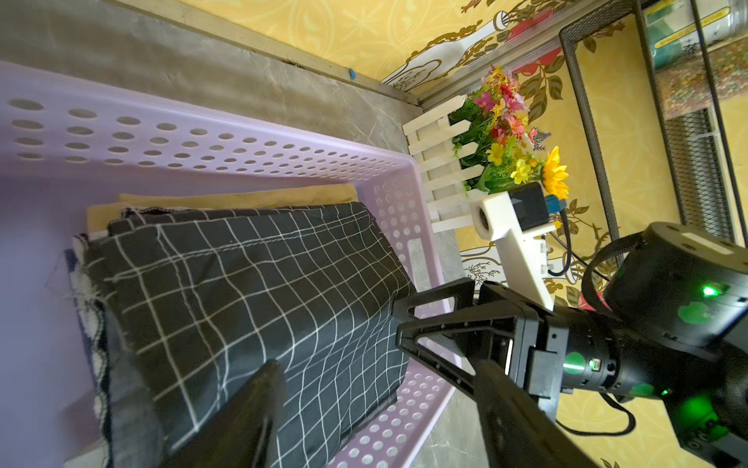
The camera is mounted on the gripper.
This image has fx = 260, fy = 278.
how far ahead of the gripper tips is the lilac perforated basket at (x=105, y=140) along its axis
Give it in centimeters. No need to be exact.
About 7 centimeters
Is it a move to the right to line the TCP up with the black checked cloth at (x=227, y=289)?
Nope
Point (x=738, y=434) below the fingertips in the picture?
Yep
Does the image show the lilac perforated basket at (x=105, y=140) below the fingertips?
Nope
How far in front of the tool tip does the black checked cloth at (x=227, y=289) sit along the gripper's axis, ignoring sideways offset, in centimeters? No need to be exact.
About 5 centimeters
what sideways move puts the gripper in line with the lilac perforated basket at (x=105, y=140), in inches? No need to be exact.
Left by 5 inches
